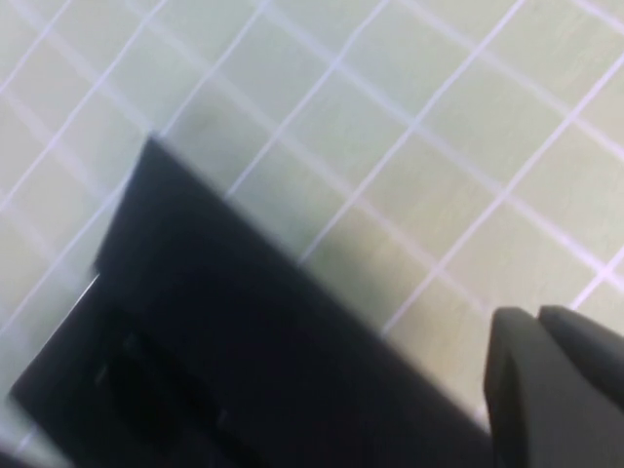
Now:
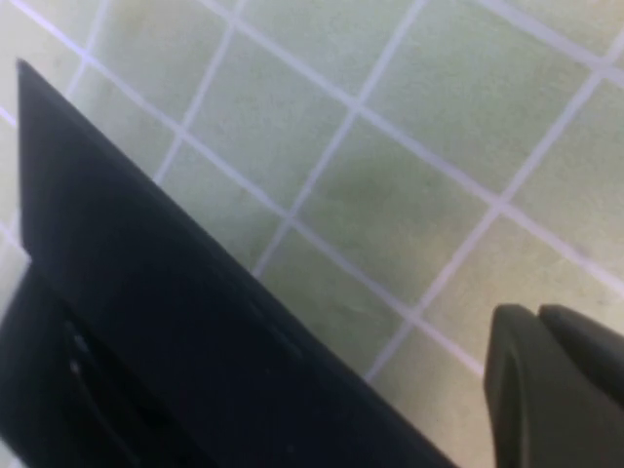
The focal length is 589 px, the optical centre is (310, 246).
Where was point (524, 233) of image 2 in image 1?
[451, 290]
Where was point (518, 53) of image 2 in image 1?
[454, 180]
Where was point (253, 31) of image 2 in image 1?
[283, 142]
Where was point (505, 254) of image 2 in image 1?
[439, 303]
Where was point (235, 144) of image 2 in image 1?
[259, 213]
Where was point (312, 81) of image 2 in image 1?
[321, 179]
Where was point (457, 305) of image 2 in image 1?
[406, 335]
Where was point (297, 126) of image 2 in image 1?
[307, 206]
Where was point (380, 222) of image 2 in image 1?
[358, 276]
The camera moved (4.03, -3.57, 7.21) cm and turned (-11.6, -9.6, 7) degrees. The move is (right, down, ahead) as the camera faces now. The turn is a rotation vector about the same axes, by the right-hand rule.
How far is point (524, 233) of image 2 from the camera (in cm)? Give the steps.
In image 1: (451, 290)
Lens distortion: small
Corrected for the turn = (451, 290) rotated by (11.6, 9.6, -7) degrees = (560, 144)
Shift in y = 144 - 233 = -89 px
Pixels from centre = 144 - 246 = -102 px
Depth = (focal length * move down - pixels from centre * move ahead) / shift = (589 * (-3.57) - (-102) * 7.21) / (-89) = (-2102.73 - (-735.42)) / (-89) = -1367.31 / (-89) = 15.4 cm
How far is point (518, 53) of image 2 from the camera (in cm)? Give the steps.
In image 1: (454, 180)
Lens distortion: small
Corrected for the turn = (454, 180) rotated by (11.6, 9.6, -7) degrees = (556, 21)
Shift in x = 556 - 518 = 38 px
Pixels from centre = 556 - 310 = 246 px
Depth = (focal length * move right - pixels from centre * move ahead) / shift = (589 * 4.03 - 246 * 7.21) / 38 = (2373.67 - 1773.66) / 38 = 600.01 / 38 = 15.8 cm
